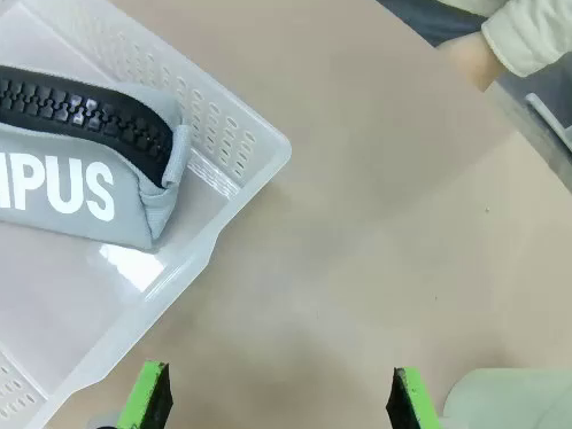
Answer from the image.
What's the depth of the spot at pixel (532, 299) in this frame, in cm? No need to be exact.
approx. 30 cm
What's the depth of the spot at pixel (74, 110) in this frame, in cm? No need to be exact.
approx. 16 cm
What's the depth of the spot at pixel (541, 296) in this frame, in cm? No need to be exact.
approx. 30 cm
What's the depth of the spot at pixel (427, 77) in this frame, in cm? No need to be exact.
approx. 33 cm
